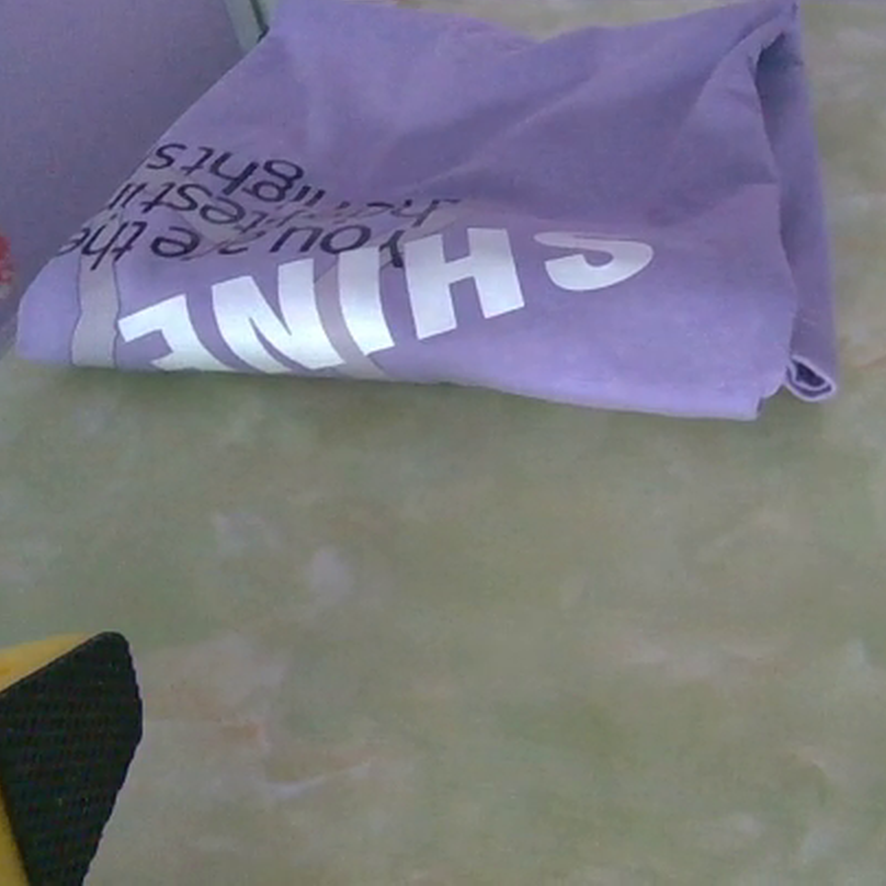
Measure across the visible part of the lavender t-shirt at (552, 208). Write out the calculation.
Actual size ≈ 21.7 cm
Edges: (103, 204), (822, 211)
Apparent size = √((822 − 103)² + (211 − 204)²) = 719 px
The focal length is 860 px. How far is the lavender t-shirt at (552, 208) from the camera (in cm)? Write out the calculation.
Depth = focal length × actual size / apparent size = 860 × 21.7 / 719 = 26.0 cm
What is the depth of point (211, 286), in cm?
22.5
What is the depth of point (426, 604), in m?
0.191
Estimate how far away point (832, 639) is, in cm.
17.6
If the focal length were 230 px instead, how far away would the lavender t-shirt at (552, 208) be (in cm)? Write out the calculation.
Depth = focal length × actual size / apparent size = 230 × 21.7 / 719 = 6.9 cm
